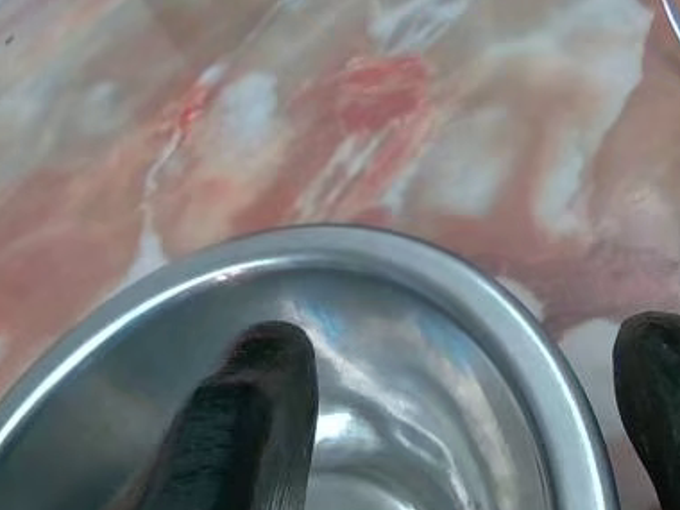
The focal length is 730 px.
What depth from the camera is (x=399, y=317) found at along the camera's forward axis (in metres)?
0.129

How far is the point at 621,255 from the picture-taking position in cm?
15.8

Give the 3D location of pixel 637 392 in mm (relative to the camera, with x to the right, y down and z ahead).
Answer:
(39, 18, 90)

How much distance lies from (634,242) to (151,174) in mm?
174

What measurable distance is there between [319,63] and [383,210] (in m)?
0.090

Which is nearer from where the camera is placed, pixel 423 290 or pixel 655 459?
pixel 655 459

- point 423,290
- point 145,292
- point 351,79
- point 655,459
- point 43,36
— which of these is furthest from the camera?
point 43,36

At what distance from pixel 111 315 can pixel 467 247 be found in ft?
0.280

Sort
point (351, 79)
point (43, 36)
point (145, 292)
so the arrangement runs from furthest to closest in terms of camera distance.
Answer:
1. point (43, 36)
2. point (351, 79)
3. point (145, 292)

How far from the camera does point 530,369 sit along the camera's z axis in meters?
0.102

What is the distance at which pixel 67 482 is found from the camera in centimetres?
13.9

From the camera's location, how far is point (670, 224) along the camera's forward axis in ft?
0.518

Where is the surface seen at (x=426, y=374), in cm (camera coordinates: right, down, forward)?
(1.6, 2.2, 13.1)

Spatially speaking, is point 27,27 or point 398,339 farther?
point 27,27

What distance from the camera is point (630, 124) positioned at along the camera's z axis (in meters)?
0.183

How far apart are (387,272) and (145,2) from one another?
1.013ft

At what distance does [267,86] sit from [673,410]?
8.65 inches

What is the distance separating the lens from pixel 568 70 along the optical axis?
8.15 inches

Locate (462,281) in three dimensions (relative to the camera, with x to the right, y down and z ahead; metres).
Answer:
(0.020, 0.004, 0.117)

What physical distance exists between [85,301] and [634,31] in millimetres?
186

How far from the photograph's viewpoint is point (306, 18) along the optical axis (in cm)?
29.6

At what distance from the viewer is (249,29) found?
0.311 meters
